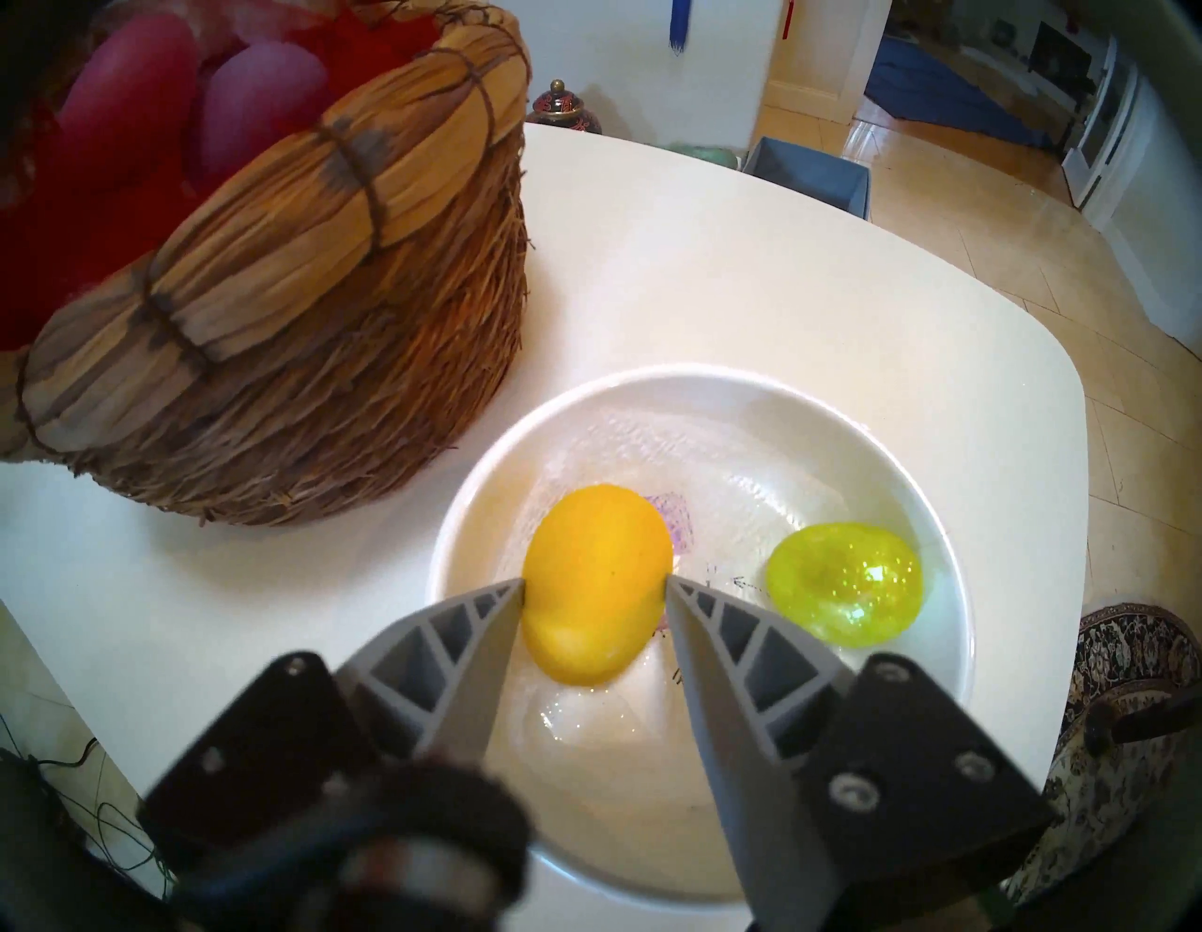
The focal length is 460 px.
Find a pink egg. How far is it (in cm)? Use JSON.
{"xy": [269, 92], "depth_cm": 9.3}
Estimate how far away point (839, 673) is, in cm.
7.6
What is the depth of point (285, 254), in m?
0.075
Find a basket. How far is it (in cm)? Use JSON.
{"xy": [323, 325], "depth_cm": 9.3}
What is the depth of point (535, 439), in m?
0.133
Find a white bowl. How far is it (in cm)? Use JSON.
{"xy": [744, 461], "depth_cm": 15.4}
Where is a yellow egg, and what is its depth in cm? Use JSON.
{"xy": [598, 558], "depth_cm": 11.9}
